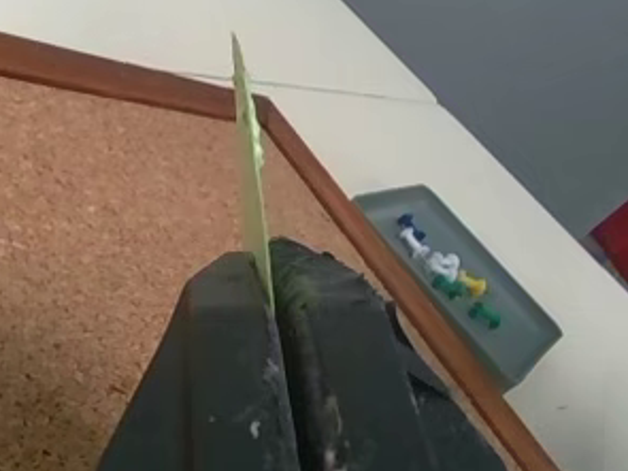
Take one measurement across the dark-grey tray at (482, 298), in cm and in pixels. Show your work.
True span ≈ 9.6 cm
Endpoints: (393, 187), (534, 363)
Span in the image = sqrt((534 - 393)^2 + (363 - 187)^2) = 226 px
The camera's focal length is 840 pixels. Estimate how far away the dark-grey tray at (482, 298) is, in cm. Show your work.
Depth = focal length * true span / span in the image = 840 * 9.6 / 226 = 35.7 cm
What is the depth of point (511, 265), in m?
0.44
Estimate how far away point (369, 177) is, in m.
0.40
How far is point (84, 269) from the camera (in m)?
0.19
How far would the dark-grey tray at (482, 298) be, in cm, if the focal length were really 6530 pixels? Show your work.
Depth = focal length * true span / span in the image = 6530 * 9.6 / 226 = 277.4 cm
